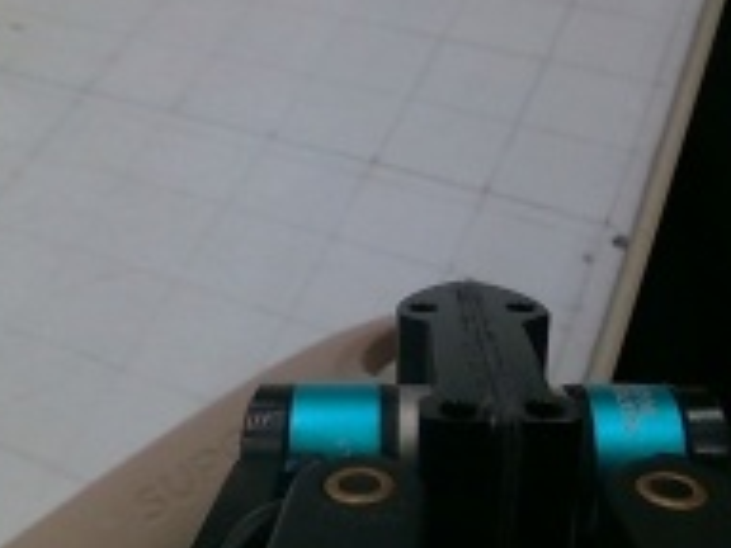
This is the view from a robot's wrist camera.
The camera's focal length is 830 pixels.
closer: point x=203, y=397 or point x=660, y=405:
point x=660, y=405
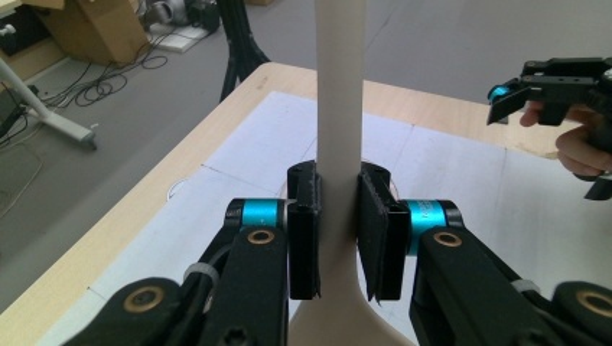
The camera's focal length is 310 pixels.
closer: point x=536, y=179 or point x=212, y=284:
point x=212, y=284
